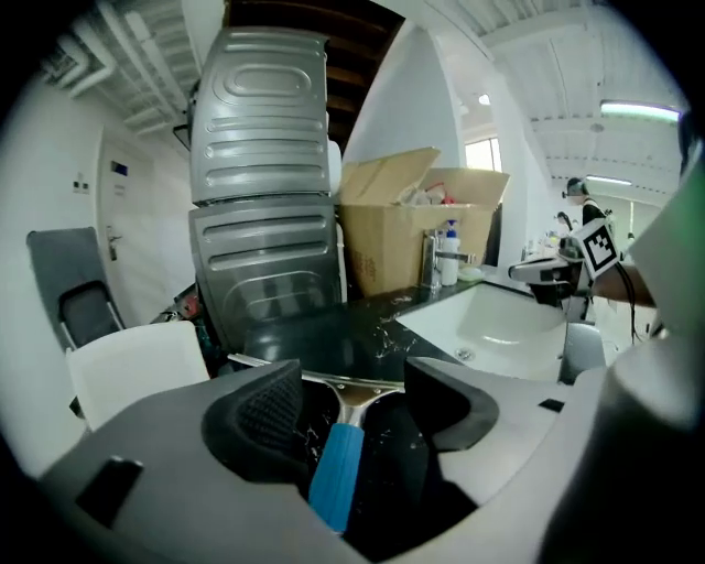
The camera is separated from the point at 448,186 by 845 millimeters.
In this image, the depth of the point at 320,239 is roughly 608 millimeters.
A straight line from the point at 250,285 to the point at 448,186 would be 1151 millimeters long.
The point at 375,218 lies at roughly 523 millimeters from the camera.
